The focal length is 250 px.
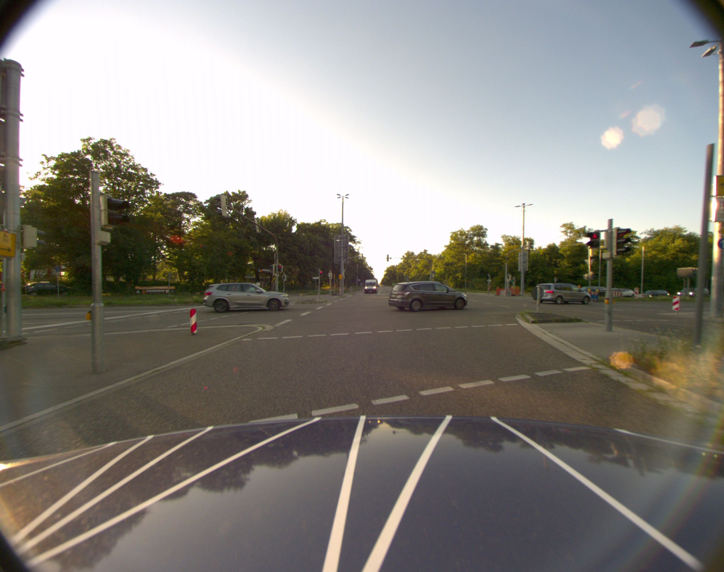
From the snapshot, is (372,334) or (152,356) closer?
(152,356)

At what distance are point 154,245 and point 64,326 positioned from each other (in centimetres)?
2666

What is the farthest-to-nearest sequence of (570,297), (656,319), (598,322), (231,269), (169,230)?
(169,230), (231,269), (570,297), (656,319), (598,322)

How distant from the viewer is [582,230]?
7264 cm

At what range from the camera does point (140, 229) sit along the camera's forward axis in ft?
104

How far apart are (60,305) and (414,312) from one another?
69.7 ft

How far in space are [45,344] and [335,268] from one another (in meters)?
64.9

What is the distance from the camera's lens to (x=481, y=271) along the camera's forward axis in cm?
7069

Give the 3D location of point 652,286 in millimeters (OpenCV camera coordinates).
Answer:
(64870, -558, 57033)

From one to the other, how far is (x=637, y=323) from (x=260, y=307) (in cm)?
1765

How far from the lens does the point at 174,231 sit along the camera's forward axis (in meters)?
51.2

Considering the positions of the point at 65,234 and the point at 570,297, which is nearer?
the point at 570,297

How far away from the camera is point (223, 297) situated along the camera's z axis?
1346cm

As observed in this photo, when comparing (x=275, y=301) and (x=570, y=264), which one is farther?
(x=570, y=264)

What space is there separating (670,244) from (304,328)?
8924cm

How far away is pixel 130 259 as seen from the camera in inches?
1187

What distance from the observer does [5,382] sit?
175 inches

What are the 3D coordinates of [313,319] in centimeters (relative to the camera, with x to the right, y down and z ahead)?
(-232, 142, 1185)

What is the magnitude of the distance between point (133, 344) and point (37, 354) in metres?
1.76

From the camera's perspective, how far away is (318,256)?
2110 inches

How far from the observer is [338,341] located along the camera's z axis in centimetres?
745

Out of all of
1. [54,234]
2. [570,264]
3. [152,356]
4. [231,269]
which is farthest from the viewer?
[570,264]

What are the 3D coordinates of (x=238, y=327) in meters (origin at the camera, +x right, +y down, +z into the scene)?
(-4.88, 1.51, 9.90)
